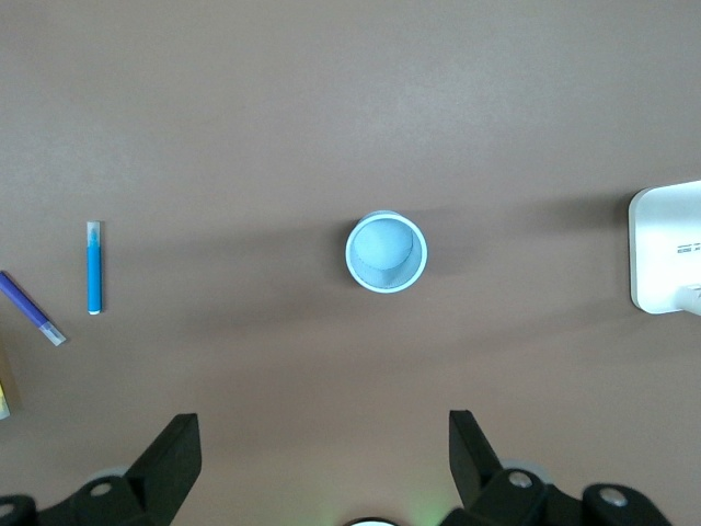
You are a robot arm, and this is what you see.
Depth-wise, along the approach, the blue cup located at <386, 252> lies in front of the fingers by 16 inches.
The sideways correction needed to align the end effector with the blue cup located at <386, 252> is 2 inches to the right.
Seen from the wrist camera, the blue cup located at <386, 252> sits off the gripper axis vertically, at 1 inch up.
